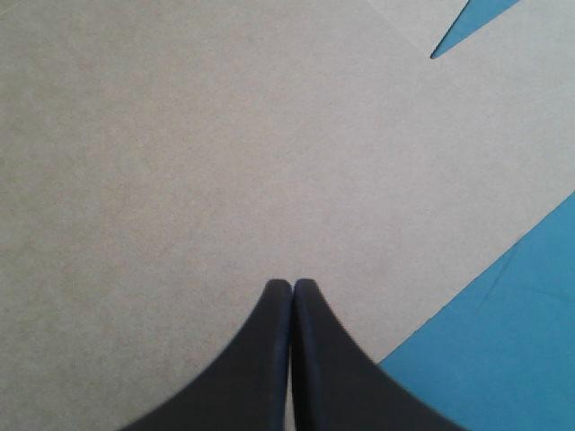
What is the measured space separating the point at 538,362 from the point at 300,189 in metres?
0.13

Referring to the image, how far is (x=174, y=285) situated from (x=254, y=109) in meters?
0.10

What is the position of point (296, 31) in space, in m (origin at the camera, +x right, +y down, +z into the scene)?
(0.006, -0.094, 0.256)

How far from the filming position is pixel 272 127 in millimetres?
236

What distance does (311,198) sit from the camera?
222 mm

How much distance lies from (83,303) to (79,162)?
7.3 centimetres

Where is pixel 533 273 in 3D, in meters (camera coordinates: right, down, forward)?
(0.114, 0.036, 0.207)

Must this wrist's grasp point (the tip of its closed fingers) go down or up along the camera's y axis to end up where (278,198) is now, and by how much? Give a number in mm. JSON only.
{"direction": "up", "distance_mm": 30}

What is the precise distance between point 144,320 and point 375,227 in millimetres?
117

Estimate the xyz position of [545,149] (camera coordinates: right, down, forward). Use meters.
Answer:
(0.131, -0.023, 0.226)

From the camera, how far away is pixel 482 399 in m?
0.19

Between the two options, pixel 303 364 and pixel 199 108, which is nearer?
pixel 303 364

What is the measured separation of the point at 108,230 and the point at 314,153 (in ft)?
0.36

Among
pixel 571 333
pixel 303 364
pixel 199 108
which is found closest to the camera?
pixel 303 364

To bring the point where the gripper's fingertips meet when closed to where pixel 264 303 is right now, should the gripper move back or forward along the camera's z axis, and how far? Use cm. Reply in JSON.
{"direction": "back", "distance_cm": 2.1}

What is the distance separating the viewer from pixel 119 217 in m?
0.22

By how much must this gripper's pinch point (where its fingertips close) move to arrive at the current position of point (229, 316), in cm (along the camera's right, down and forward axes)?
(-2.8, 2.4, 8.2)

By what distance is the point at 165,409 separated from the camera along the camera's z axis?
6.3cm

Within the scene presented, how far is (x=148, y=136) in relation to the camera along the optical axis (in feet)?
0.78

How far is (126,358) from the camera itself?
0.20 m

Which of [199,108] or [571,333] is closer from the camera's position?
[571,333]

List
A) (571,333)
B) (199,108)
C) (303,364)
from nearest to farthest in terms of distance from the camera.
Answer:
(303,364), (571,333), (199,108)

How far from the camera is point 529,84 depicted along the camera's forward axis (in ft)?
0.78

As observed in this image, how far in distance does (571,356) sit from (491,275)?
4.6cm

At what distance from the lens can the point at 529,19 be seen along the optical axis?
252 mm

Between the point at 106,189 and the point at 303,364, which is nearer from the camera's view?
the point at 303,364

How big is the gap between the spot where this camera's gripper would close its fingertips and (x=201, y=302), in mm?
96
